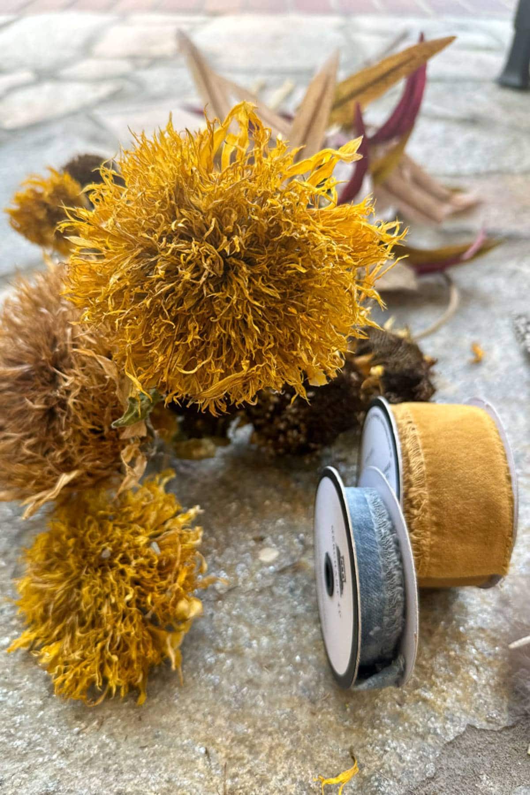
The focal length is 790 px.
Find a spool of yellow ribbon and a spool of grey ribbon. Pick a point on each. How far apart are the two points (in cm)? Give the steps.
Spool of yellow ribbon: pixel (450, 490), depth ~ 26.0 cm
Spool of grey ribbon: pixel (364, 581), depth ~ 24.1 cm
Offset across the image ~ 4.0 cm
Depth offset = 26.0 - 24.1 = 1.9 cm
Straight-line distance = sqrt(offset across the image**2 + depth offset**2) = sqrt(4.0**2 + 1.9**2) = 4.4 cm
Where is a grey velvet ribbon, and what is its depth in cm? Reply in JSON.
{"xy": [377, 588], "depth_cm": 24.1}
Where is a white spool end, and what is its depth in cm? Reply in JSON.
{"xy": [346, 576], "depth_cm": 24.9}
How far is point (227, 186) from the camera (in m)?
0.22
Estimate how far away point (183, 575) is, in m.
0.26
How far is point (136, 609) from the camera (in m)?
0.25
